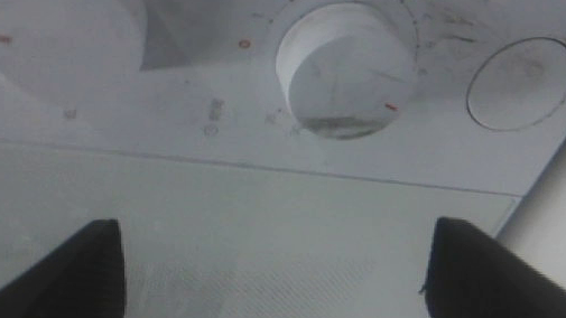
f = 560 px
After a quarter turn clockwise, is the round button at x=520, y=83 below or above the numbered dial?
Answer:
below
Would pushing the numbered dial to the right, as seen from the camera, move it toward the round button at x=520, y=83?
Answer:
yes
